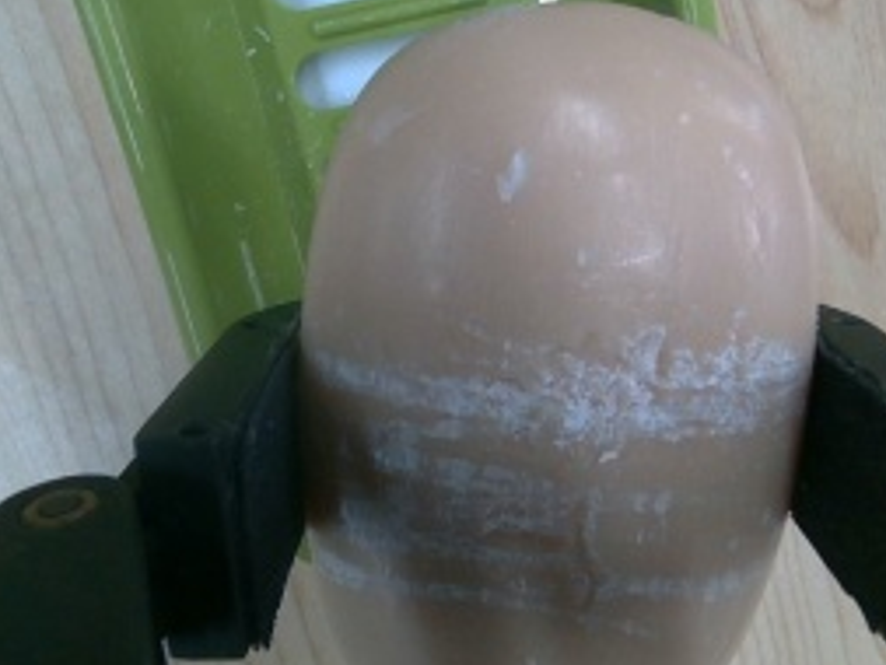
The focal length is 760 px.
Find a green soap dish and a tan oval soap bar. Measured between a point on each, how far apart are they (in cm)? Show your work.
Green soap dish: at (246, 8), depth ≈ 12.0 cm
Tan oval soap bar: at (558, 330), depth ≈ 6.1 cm
Offset in the image plane ≈ 6.8 cm
Depth offset = 12.0 - 6.1 = 5.9 cm
Total distance = √(offset in the image plane² + depth offset²) = √(6.8² + 5.9²) = 9.0 cm
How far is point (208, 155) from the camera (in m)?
0.119
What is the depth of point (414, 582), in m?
0.070
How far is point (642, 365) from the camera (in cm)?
6.2
